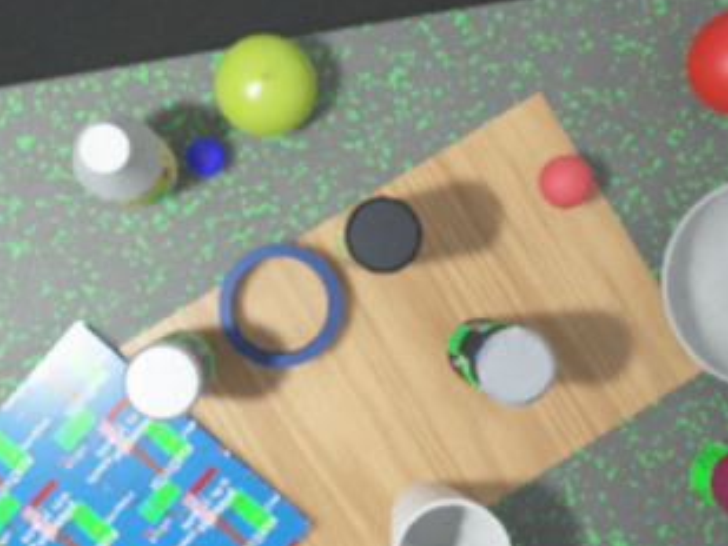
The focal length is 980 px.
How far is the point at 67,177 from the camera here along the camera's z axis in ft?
2.508

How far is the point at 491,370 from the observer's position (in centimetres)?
65.5

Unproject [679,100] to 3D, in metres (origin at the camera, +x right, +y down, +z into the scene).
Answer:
(0.258, -0.142, 0.803)

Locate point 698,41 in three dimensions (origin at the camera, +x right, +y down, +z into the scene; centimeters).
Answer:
(25.8, -18.0, 75.7)

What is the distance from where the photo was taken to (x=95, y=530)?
753 mm

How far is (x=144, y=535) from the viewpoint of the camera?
75.6 centimetres

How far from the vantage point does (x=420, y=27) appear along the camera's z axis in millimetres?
786

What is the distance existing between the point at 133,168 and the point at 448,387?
30.9 centimetres

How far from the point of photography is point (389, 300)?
784 millimetres

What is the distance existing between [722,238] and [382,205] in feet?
1.041

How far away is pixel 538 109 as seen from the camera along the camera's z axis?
0.793 m

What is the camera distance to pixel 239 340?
29.58 inches

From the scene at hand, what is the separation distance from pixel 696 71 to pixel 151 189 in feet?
1.390
